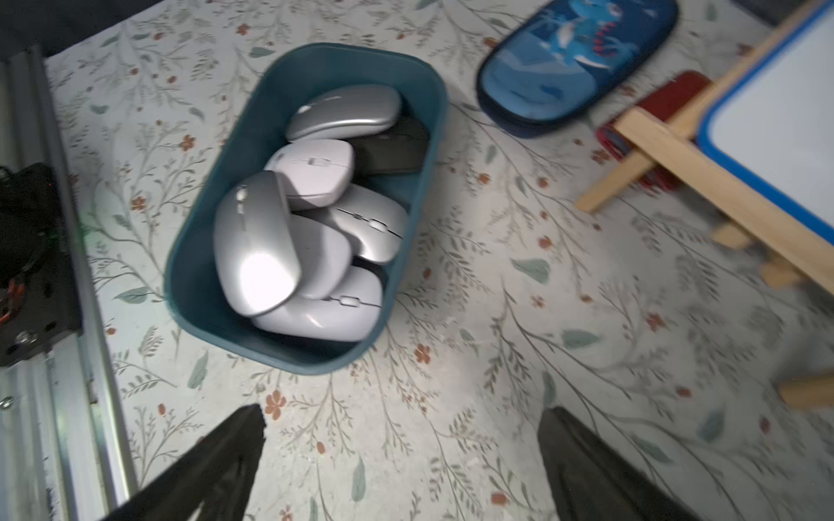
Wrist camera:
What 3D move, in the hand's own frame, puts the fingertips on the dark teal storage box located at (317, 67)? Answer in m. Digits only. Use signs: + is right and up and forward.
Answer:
-0.083, 0.112, 0.251
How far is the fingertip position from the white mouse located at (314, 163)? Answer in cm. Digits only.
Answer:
19.6
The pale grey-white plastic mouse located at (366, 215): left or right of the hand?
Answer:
left
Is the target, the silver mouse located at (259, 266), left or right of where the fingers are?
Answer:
left
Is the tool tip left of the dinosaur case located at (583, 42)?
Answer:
Yes
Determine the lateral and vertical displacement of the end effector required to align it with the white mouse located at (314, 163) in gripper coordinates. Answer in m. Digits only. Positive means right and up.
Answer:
-0.074, 0.045
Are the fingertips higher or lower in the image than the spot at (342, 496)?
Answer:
Higher
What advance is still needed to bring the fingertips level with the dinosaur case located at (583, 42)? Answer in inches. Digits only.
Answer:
10.1
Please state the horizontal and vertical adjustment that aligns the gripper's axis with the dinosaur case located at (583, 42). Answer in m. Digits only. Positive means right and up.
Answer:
0.161, 0.131
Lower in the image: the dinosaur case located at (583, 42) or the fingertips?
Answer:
The fingertips
